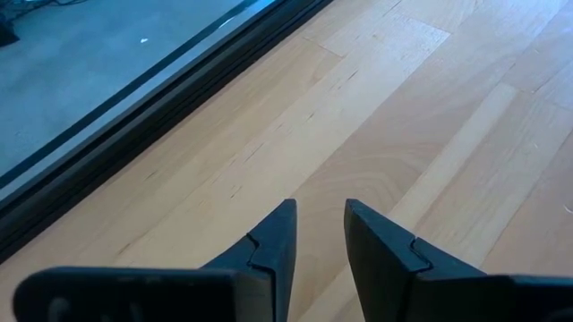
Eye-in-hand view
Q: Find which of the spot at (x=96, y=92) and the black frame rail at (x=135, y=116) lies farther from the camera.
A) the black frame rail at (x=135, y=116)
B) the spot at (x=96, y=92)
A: B) the spot at (x=96, y=92)
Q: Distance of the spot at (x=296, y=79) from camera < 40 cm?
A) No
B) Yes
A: B) Yes
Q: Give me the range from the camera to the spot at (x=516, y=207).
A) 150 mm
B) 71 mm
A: A) 150 mm
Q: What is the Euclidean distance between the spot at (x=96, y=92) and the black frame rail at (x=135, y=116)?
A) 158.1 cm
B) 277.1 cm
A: A) 158.1 cm
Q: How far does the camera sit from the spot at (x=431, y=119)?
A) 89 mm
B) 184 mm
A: B) 184 mm
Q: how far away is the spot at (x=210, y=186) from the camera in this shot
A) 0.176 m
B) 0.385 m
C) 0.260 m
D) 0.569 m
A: A) 0.176 m
